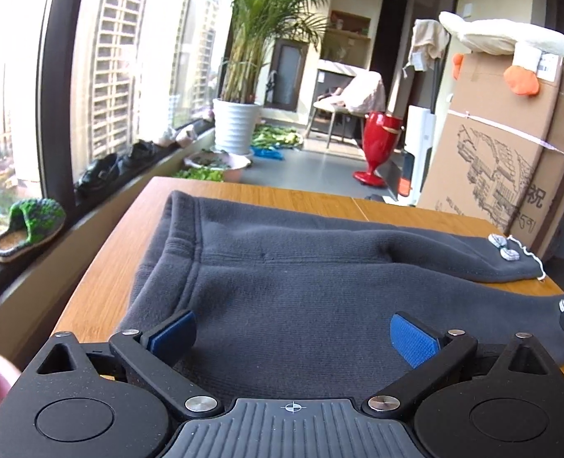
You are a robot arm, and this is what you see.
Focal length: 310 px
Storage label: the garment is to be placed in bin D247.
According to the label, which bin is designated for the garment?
Bin D247

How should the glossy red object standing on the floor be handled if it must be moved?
Carefully, keeping it upright.

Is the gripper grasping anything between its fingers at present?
No, its fingers are open.

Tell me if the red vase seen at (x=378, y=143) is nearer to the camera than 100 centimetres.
nope

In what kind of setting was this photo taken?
It was taken indoors, in a bright room beside large windows.

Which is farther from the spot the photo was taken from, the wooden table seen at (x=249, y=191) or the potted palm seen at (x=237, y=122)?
the potted palm

